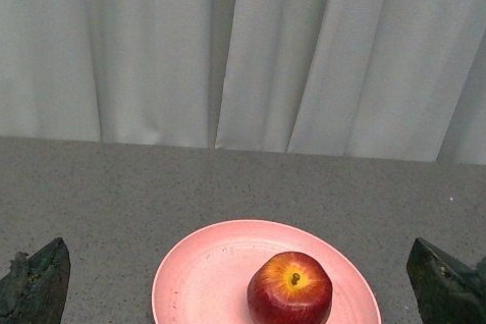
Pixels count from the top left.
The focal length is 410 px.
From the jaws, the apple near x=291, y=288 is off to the right as seen in the photo.
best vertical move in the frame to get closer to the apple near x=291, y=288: down
